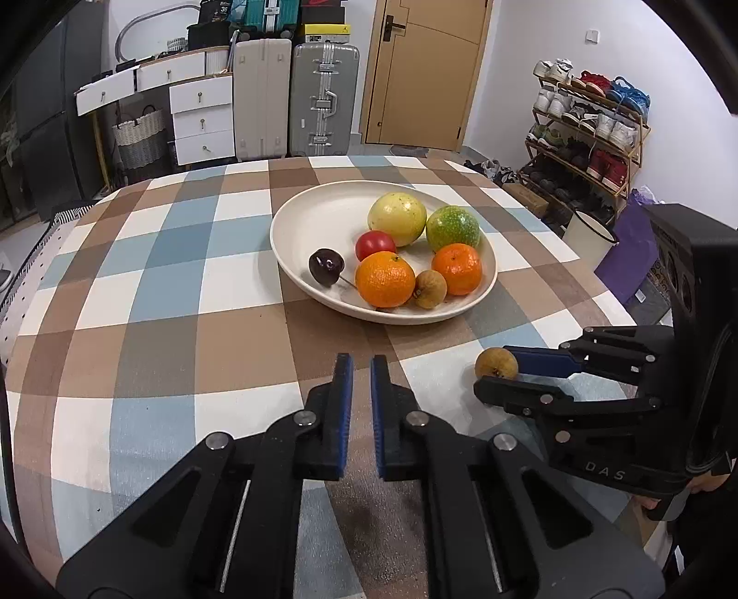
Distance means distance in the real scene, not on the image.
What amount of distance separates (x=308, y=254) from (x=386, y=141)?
7.437 feet

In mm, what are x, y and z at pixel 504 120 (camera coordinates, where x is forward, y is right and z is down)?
(1832, 1188, -1404)

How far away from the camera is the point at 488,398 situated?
0.154m

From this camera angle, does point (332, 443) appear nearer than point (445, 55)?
Yes

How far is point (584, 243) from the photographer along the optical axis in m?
1.003

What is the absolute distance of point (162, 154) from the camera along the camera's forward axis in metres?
1.336

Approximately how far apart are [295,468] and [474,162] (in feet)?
8.687

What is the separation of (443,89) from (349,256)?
7.934ft

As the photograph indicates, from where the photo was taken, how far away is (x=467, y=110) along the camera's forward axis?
6.767 feet

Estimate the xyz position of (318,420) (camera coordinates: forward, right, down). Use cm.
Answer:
(7.8, -1.3, 4.0)

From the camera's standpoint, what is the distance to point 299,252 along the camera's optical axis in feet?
0.855

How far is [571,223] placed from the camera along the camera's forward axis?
1.064m

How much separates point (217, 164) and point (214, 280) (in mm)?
1713

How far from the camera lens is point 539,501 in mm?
46

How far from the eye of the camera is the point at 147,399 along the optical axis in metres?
0.144

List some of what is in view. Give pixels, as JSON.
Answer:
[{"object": "stacked box", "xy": [221, 9]}]

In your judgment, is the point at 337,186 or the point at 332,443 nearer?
the point at 332,443

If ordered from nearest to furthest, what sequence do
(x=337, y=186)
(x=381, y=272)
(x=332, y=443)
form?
(x=332, y=443)
(x=381, y=272)
(x=337, y=186)
